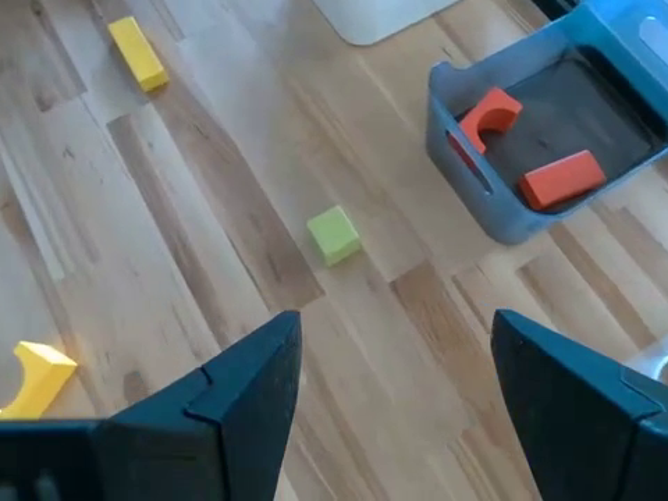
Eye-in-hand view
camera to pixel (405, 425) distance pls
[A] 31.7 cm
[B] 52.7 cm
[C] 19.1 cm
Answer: [A] 31.7 cm
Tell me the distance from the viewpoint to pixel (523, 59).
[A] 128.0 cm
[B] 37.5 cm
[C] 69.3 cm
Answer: [B] 37.5 cm
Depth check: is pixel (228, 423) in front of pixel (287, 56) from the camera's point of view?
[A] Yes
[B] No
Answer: [A] Yes
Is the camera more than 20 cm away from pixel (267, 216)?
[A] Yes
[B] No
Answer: [A] Yes
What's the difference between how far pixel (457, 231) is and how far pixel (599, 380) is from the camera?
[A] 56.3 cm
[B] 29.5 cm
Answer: [B] 29.5 cm
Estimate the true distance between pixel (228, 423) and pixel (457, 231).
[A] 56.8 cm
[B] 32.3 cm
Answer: [B] 32.3 cm
